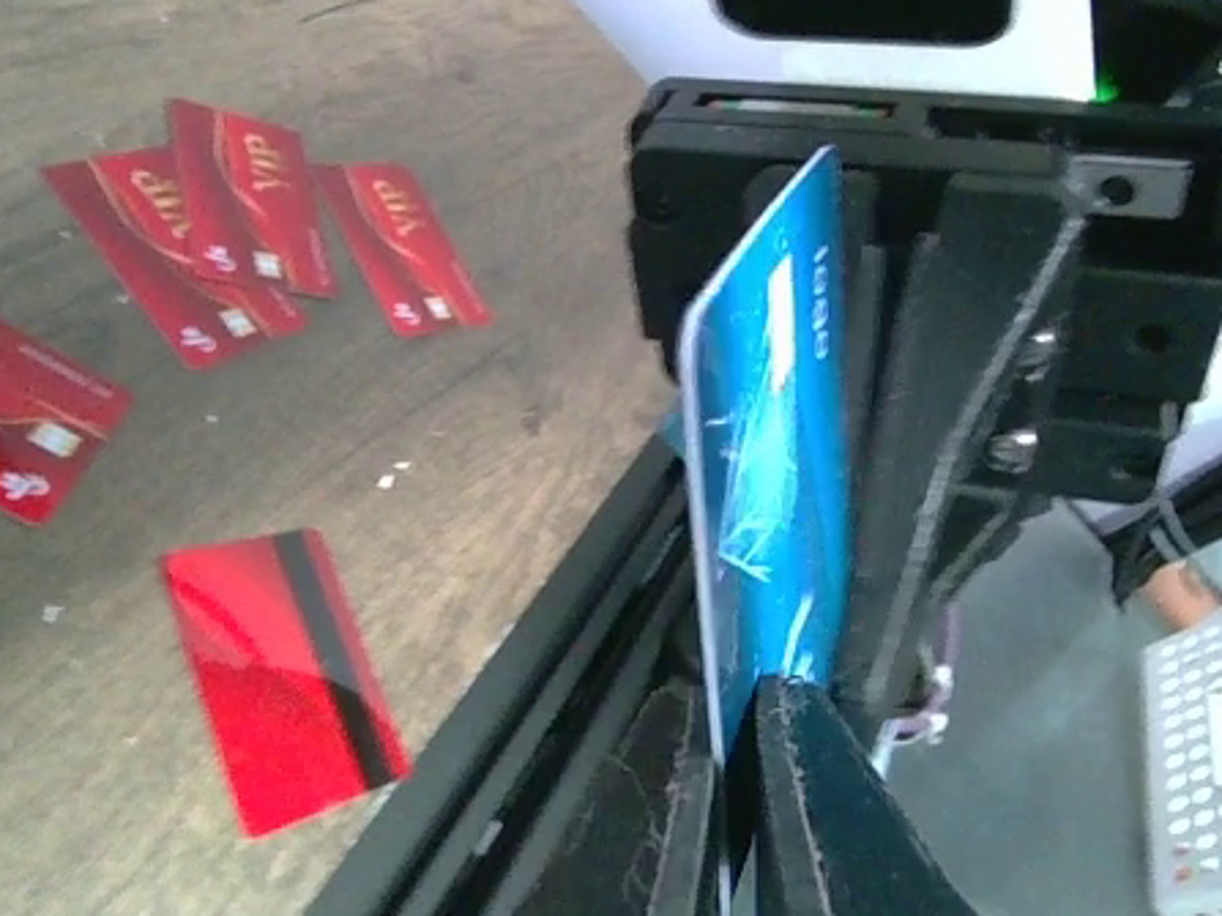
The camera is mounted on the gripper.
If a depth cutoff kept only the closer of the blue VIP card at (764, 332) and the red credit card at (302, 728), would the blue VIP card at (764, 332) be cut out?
No

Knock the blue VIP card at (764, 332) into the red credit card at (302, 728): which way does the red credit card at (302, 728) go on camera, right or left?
Left

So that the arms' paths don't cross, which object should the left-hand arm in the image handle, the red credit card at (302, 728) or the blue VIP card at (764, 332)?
The red credit card

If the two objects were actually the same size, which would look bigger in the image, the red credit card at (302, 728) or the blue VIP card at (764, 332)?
The blue VIP card

